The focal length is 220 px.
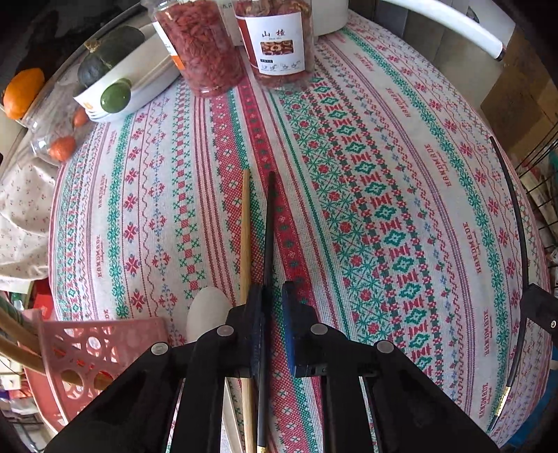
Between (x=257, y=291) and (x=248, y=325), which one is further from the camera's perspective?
(x=257, y=291)

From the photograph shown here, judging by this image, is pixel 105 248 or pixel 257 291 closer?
pixel 257 291

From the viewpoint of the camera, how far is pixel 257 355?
75 mm

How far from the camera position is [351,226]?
5.05 inches

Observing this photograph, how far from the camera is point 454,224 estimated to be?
0.377 feet

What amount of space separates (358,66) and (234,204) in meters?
0.199

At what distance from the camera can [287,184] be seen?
142 millimetres

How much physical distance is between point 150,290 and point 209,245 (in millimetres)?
60

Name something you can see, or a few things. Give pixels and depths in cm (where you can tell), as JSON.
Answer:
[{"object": "pink perforated plastic basket", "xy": [94, 352]}, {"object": "pale wooden chopstick", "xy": [245, 227], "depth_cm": 13.7}]

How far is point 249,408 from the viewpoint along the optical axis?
104mm

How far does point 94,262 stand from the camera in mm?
153

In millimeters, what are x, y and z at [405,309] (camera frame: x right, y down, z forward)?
(83, 46, 110)

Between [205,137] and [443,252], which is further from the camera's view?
[205,137]

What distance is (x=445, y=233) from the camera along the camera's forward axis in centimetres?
11.5

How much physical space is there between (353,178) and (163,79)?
226 millimetres

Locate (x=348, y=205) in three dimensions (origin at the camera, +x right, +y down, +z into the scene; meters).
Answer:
(0.049, -0.020, 0.131)

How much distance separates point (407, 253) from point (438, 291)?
0.119ft

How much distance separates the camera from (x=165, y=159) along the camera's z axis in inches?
6.45
